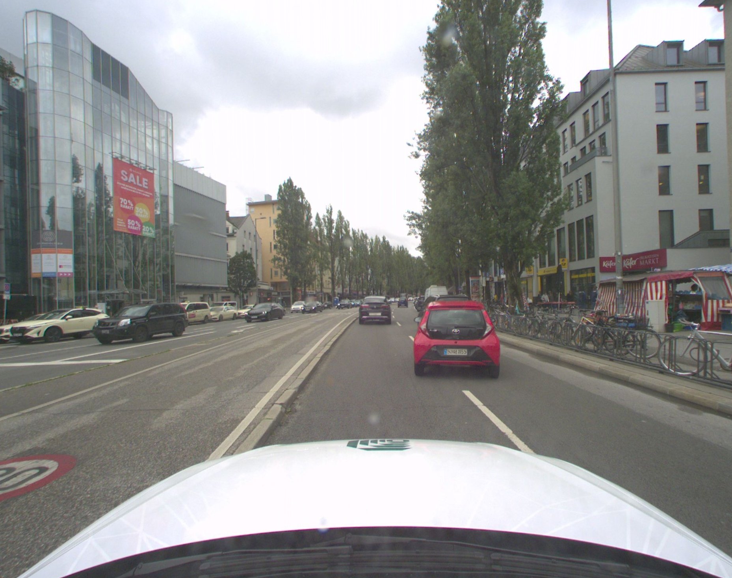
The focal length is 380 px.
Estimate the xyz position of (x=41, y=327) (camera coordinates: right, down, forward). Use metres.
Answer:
(-15.27, 1.81, 18.31)

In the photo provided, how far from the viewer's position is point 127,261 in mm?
37261

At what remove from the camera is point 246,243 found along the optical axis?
7942 cm

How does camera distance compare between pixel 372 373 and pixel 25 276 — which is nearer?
pixel 372 373

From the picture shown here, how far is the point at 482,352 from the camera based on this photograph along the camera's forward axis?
6870mm

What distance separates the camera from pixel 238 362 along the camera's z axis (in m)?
8.65

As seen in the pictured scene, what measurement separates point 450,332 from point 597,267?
29.8 m

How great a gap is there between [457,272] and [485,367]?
151 feet

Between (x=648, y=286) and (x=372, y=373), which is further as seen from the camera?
(x=648, y=286)

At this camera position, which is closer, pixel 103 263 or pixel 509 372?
pixel 509 372

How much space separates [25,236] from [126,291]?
10.1 meters

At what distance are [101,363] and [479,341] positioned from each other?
962 cm

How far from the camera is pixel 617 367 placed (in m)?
7.22

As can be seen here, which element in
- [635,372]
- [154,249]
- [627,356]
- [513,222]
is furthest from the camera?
[154,249]

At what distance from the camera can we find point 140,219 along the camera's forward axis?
3895cm

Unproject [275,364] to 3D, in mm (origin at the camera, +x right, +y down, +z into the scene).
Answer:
(-1952, 1629, 8321)

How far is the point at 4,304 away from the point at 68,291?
11684mm

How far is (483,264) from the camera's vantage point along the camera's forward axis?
1249 inches

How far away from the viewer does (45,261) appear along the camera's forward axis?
31171 mm

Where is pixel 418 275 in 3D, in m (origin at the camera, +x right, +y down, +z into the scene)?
(10.72, -2.67, 76.88)

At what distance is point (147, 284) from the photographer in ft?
129

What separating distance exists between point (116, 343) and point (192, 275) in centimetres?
4055

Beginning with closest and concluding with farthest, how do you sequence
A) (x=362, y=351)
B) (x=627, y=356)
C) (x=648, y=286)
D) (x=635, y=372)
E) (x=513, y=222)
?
(x=635, y=372) → (x=627, y=356) → (x=362, y=351) → (x=648, y=286) → (x=513, y=222)
